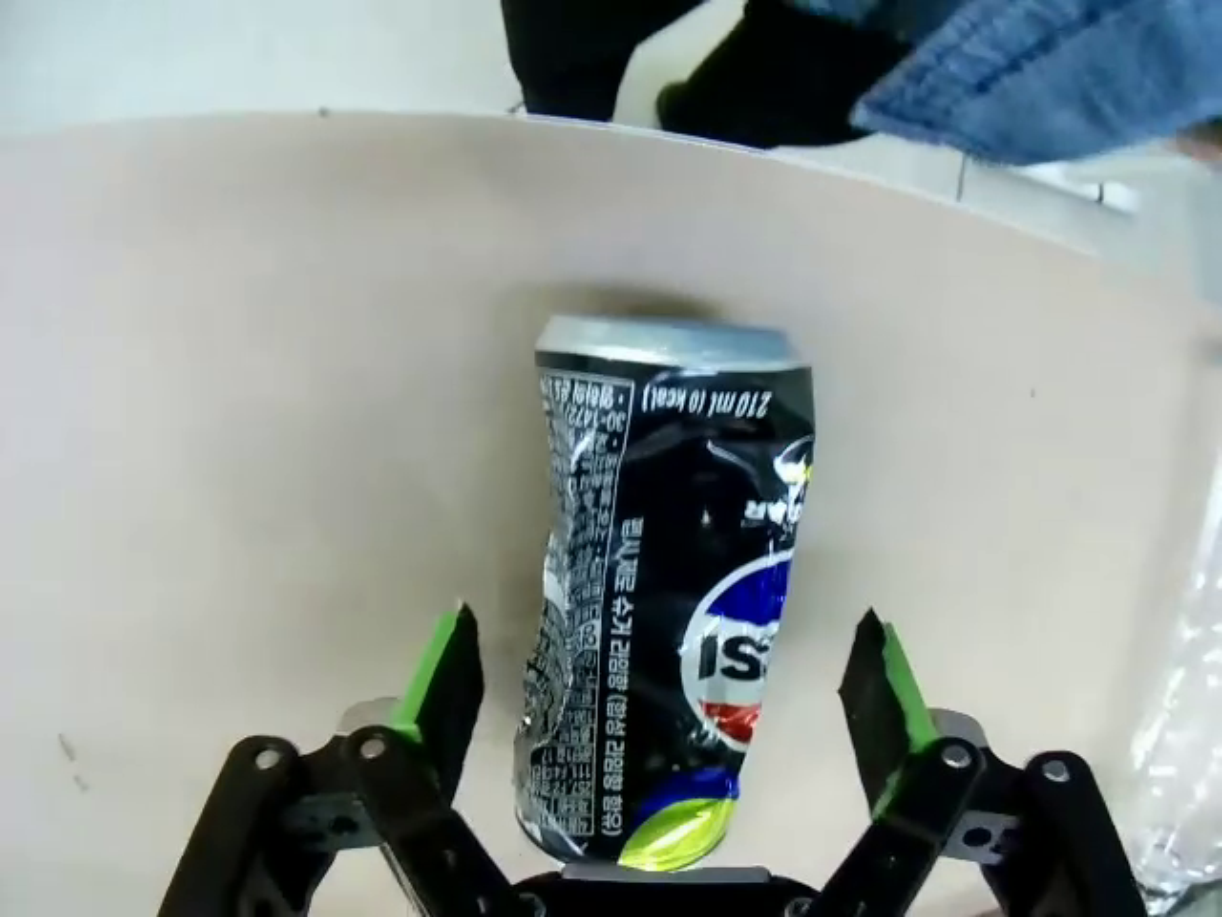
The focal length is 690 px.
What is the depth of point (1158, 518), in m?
0.197
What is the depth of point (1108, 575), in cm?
19.8
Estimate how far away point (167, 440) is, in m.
0.140
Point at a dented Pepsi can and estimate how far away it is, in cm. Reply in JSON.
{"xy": [680, 421], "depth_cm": 11.6}
